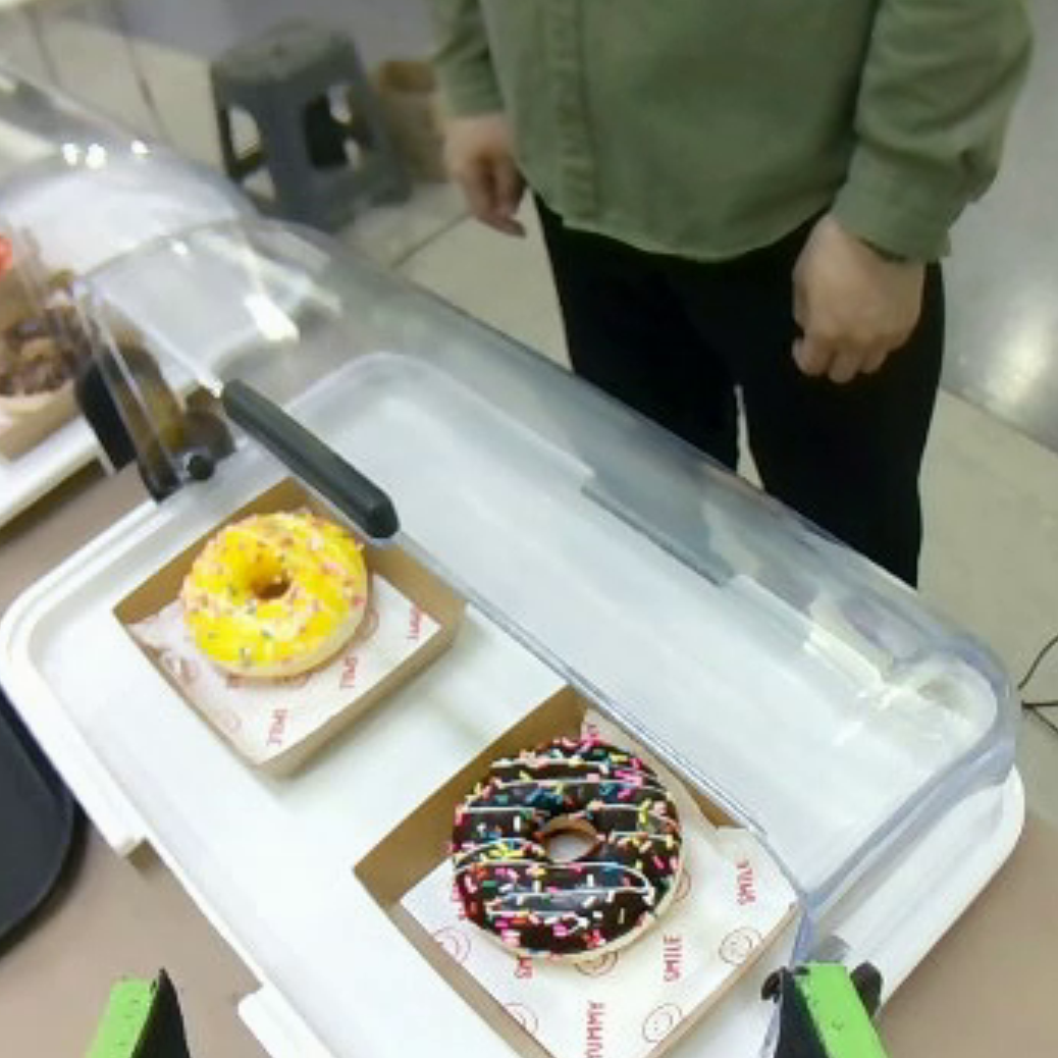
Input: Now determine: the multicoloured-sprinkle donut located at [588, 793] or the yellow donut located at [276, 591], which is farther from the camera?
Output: The yellow donut.
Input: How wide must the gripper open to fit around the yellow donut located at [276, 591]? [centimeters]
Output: Roughly 8.9 cm.
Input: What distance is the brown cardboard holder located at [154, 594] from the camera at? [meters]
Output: Roughly 0.553 m.
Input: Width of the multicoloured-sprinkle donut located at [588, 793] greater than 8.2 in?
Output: No.
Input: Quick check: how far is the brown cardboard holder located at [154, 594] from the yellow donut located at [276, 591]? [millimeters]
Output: Roughly 75 mm.
